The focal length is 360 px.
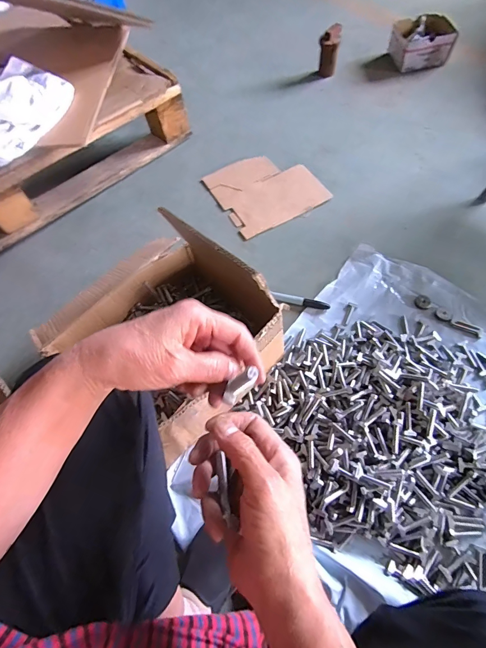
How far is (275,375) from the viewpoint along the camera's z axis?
0.688 m

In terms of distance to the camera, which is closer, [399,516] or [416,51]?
[399,516]

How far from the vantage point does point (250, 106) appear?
1.183 meters

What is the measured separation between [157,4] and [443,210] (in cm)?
170.1

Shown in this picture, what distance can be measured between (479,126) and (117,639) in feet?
4.281

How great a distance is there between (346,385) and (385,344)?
0.392 feet

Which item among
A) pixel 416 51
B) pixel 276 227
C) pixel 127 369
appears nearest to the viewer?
pixel 127 369

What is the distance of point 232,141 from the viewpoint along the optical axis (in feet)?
3.546

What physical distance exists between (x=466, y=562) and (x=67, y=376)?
620 mm

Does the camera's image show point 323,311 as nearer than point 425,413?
No

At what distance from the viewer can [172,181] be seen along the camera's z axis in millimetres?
1000

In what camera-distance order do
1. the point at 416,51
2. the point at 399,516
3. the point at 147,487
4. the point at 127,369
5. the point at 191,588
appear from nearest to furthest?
1. the point at 127,369
2. the point at 147,487
3. the point at 191,588
4. the point at 399,516
5. the point at 416,51

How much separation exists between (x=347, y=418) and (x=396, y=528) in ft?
0.573

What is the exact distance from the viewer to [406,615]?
252 mm

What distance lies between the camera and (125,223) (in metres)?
0.938

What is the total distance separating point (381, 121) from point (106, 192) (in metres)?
0.809

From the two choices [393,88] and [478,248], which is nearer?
[478,248]

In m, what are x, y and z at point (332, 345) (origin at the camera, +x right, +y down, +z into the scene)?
(0.179, 0.042, 0.713)

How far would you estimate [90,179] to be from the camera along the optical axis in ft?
3.345

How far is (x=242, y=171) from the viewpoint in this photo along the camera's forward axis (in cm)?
99.2

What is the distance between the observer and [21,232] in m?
0.934

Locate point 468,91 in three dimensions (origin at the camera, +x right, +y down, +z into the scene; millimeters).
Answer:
(679, -700, 1078)

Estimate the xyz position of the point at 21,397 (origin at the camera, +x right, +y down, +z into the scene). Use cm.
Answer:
(-14.9, 5.0, 24.1)
